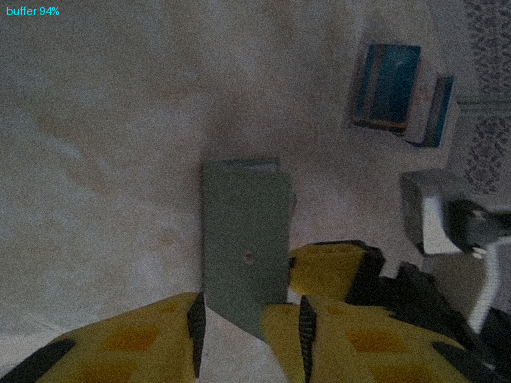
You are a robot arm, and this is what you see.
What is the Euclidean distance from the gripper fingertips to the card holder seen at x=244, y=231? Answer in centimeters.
10.1

